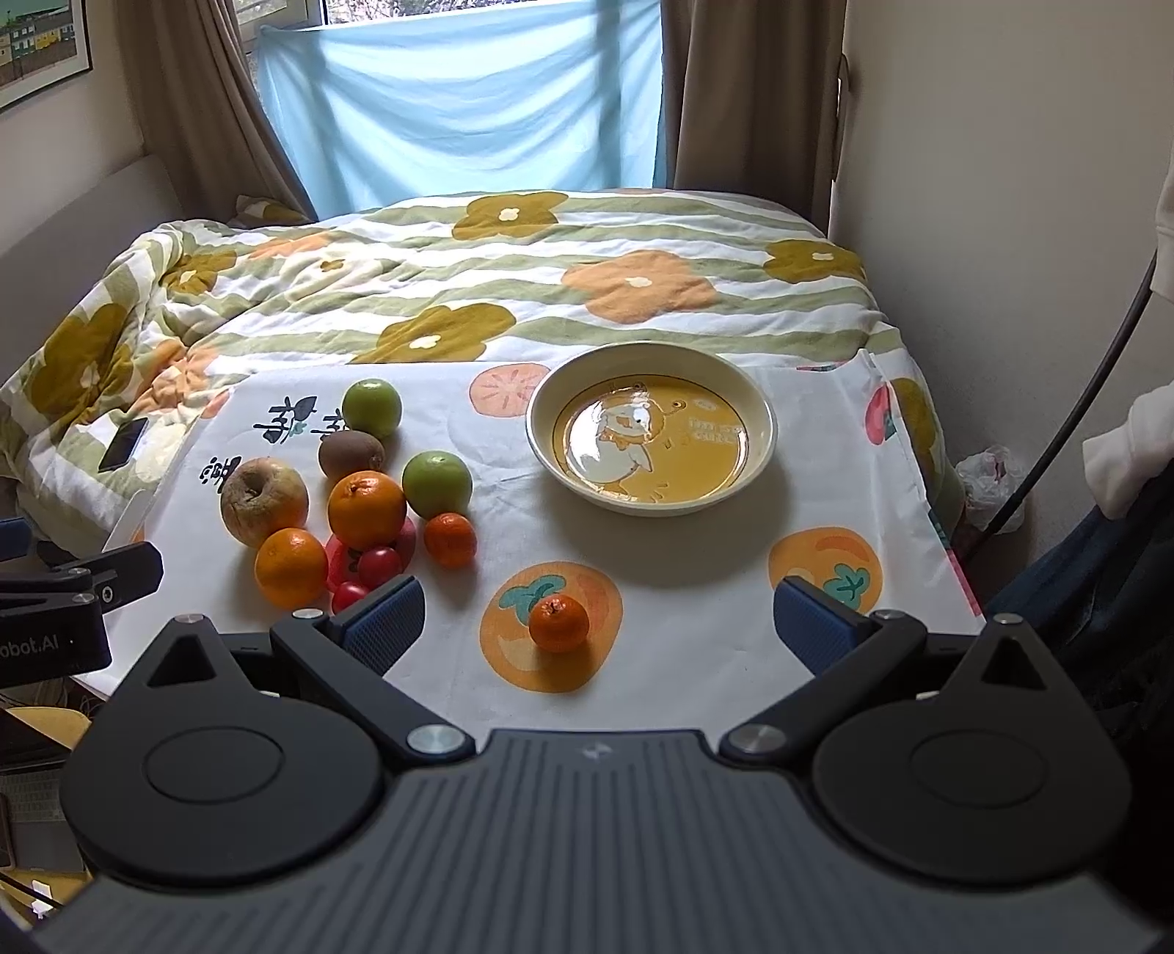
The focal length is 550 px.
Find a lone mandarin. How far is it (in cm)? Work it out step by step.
Location: (559, 624)
Endpoints: (528, 631), (588, 616)
Size in the image = √((588 - 528)² + (631 - 616)²) = 62 px
True size ≈ 3.8 cm
Depth = focal length × true size / size in the image = 550 × 3.8 / 62 = 33.7 cm
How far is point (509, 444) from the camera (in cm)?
46.4
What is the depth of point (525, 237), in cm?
118.9
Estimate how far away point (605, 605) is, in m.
0.356
